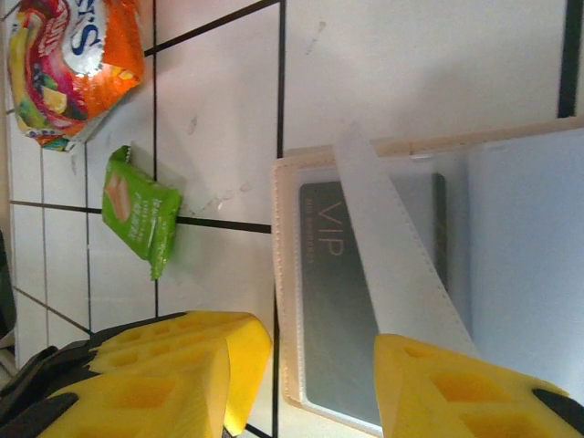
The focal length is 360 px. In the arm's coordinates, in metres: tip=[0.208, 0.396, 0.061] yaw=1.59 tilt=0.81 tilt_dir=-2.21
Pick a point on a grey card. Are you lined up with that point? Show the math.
Grey card: at (342, 311)
Going straight down, the gripper lands at: (373, 321)
Error right in the picture ≈ -0.013 m
Error up in the picture ≈ 0.002 m
Picture right, in the arm's axes = (cos(yaw), sin(yaw)) = (cos(1.59), sin(1.59)) = (-0.019, 1.000)
Picture up, in the arm's axes = (-sin(yaw), cos(yaw)) = (-1.000, -0.019)
Move = error right × picture right + error up × picture up = -0.013 × (-0.019, 1.000) + 0.002 × (-1.000, -0.019) = (-0.002, -0.013) m
New position = tip + move = (0.208, 0.396) + (-0.002, -0.013) = (0.206, 0.383) m
Distance to move = √((-0.002)² + (-0.013)²) = 0.013 m
Lined up (within 0.02 m)? 0.013 < 0.02, so yes
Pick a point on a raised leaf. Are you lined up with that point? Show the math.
Raised leaf: at (392, 265)
Going straight down, the gripper lands at: (373, 321)
Error right in the picture ≈ 0.008 m
Error up in the picture ≈ 0.021 m
Picture right, in the arm's axes = (cos(yaw), sin(yaw)) = (cos(1.59), sin(1.59)) = (-0.019, 1.000)
Picture up, in the arm's axes = (-sin(yaw), cos(yaw)) = (-1.000, -0.019)
Move = error right × picture right + error up × picture up = 0.008 × (-0.019, 1.000) + 0.021 × (-1.000, -0.019) = (-0.021, 0.008) m
New position = tip + move = (0.208, 0.396) + (-0.021, 0.008) = (0.187, 0.404) m
Distance to move = √((-0.021)² + 0.008²) = 0.022 m
Lined up (within 0.02 m)? 0.022 ≥ 0.02, so no
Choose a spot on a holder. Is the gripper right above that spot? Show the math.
Holder: at (285, 275)
Going straight down, the gripper lands at: (373, 321)
Error right in the picture ≈ -0.042 m
Error up in the picture ≈ 0.013 m
Picture right, in the arm's axes = (cos(yaw), sin(yaw)) = (cos(1.59), sin(1.59)) = (-0.019, 1.000)
Picture up, in the arm's axes = (-sin(yaw), cos(yaw)) = (-1.000, -0.019)
Move = error right × picture right + error up × picture up = -0.042 × (-0.019, 1.000) + 0.013 × (-1.000, -0.019) = (-0.012, -0.042) m
New position = tip + move = (0.208, 0.396) + (-0.012, -0.042) = (0.196, 0.354) m
Distance to move = √((-0.012)² + (-0.042)²) = 0.044 m
Lined up (within 0.02 m)? 0.044 ≥ 0.02, so no
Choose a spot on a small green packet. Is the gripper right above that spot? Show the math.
Small green packet: at (141, 210)
Going straight down, the gripper lands at: (373, 321)
Error right in the picture ≈ -0.135 m
Error up in the picture ≈ 0.044 m
Picture right, in the arm's axes = (cos(yaw), sin(yaw)) = (cos(1.59), sin(1.59)) = (-0.019, 1.000)
Picture up, in the arm's axes = (-sin(yaw), cos(yaw)) = (-1.000, -0.019)
Move = error right × picture right + error up × picture up = -0.135 × (-0.019, 1.000) + 0.044 × (-1.000, -0.019) = (-0.041, -0.136) m
New position = tip + move = (0.208, 0.396) + (-0.041, -0.136) = (0.167, 0.260) m
Distance to move = √((-0.041)² + (-0.136)²) = 0.142 m
Lined up (within 0.02 m)? 0.142 ≥ 0.02, so no
